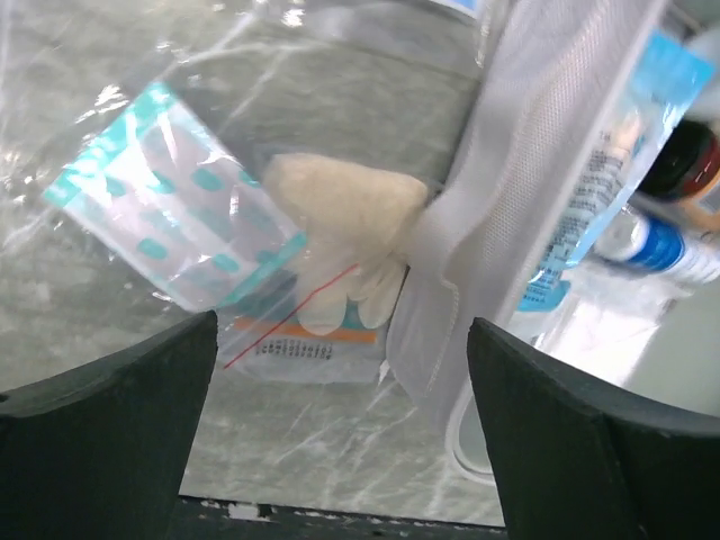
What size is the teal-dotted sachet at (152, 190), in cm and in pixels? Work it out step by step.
True size ~ 9.2 cm
Edges: (99, 135), (249, 291)
Size in pixels = sqrt((249 - 99)**2 + (291 - 135)**2) = 216 px
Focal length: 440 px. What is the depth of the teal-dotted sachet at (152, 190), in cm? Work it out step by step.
Depth = focal length * true size / size in pixels = 440 * 9.2 / 216 = 18.7 cm
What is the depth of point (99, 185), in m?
0.179
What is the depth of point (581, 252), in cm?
23.7
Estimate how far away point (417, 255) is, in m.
0.201
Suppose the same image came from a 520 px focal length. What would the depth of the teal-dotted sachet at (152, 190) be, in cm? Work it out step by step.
Depth = focal length * true size / size in pixels = 520 * 9.2 / 216 = 22.1 cm
